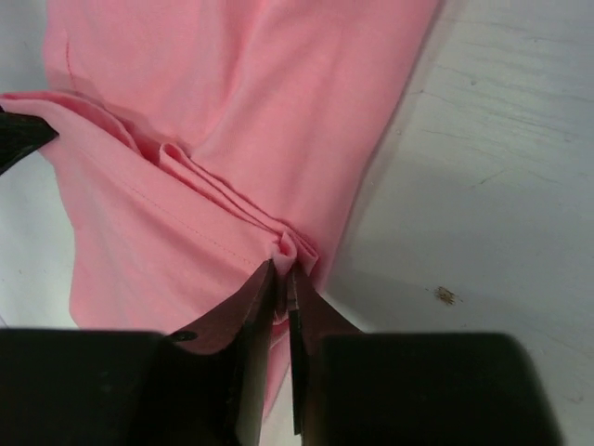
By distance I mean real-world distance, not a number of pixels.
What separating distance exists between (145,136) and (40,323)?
0.43m

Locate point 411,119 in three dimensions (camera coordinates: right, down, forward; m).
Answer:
(0.034, -0.032, 0.108)

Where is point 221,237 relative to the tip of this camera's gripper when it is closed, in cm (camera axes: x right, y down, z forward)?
(-2.7, -1.3, 1.1)

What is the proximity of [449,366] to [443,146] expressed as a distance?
8.6 cm

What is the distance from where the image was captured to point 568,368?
101mm

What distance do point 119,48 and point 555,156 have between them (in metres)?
0.19

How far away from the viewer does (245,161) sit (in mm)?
146

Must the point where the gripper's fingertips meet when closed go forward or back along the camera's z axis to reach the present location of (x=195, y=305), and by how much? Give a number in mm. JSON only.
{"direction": "forward", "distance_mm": 30}

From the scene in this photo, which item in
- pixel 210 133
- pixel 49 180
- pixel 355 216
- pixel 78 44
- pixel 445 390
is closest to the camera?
pixel 445 390

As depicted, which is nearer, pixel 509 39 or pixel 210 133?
pixel 509 39

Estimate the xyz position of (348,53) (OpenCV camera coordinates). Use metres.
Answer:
(0.016, -0.053, 0.110)

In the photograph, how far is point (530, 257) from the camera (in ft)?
0.33

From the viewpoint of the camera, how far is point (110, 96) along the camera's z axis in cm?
19.3

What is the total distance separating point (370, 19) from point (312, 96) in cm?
2.9

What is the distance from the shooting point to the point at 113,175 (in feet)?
0.62

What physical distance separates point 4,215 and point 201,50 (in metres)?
0.43

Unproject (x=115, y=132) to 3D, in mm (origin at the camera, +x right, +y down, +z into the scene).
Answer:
(-96, -51, 191)

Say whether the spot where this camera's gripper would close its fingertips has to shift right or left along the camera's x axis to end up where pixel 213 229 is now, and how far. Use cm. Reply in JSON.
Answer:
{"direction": "left", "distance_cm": 3.1}

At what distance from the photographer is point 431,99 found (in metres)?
0.10

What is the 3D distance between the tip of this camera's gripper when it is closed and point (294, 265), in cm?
1.1

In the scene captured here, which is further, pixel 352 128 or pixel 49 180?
pixel 49 180

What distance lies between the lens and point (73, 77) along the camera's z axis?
8.18 inches

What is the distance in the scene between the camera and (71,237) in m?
0.31

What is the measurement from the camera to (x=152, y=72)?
0.553ft

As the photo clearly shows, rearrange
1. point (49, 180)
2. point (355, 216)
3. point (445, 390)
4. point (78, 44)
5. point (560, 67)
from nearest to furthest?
1. point (445, 390)
2. point (560, 67)
3. point (355, 216)
4. point (78, 44)
5. point (49, 180)

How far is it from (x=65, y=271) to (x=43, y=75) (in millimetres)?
184
